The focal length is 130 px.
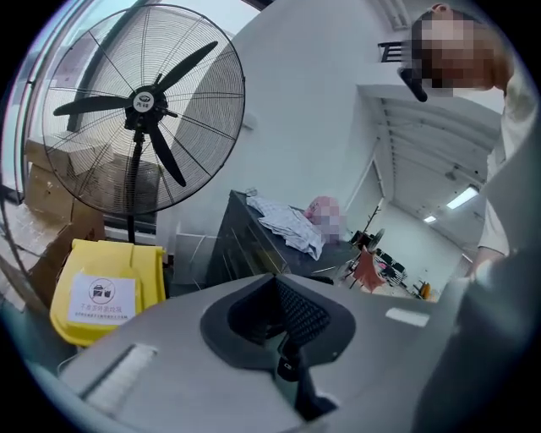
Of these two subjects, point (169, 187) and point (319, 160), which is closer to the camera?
point (169, 187)

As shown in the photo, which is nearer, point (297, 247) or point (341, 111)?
point (297, 247)

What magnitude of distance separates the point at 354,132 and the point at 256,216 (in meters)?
1.614

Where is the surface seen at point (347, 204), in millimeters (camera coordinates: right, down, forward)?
(1248, -143, 1958)

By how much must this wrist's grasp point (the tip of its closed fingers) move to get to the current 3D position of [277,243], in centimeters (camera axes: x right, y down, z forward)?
(0.3, 2.4, 20.0)

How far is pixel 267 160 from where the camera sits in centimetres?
87.5

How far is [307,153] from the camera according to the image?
3.359 feet

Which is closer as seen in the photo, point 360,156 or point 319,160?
point 319,160

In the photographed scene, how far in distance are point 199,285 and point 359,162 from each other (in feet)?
7.737

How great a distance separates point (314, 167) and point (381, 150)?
1.994 metres

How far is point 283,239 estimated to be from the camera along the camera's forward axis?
34.3 centimetres

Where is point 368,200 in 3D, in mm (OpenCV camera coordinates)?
(2705, -337, 3108)

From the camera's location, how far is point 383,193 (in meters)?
3.710

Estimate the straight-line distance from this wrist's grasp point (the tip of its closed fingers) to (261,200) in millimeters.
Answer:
397

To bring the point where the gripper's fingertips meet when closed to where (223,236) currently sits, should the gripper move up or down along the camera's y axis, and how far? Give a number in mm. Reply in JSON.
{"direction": "down", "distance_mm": 57}

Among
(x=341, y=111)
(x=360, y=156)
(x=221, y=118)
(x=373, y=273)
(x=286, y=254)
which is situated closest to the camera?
(x=286, y=254)

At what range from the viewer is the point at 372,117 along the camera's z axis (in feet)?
4.090

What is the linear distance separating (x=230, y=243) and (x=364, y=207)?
12.548ft

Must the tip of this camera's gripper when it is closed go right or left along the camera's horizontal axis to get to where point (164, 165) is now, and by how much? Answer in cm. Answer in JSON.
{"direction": "left", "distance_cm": 40.8}

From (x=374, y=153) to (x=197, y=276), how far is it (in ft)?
9.226

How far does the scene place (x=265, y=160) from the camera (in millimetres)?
867

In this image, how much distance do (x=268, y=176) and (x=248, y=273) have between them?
74.9 cm

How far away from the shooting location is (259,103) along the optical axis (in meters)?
0.642

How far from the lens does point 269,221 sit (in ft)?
1.252

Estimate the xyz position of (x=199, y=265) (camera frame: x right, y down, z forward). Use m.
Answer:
(-0.475, 0.340, 0.725)

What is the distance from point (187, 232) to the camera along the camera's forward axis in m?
0.795

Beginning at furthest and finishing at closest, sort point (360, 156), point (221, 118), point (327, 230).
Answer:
point (360, 156)
point (327, 230)
point (221, 118)
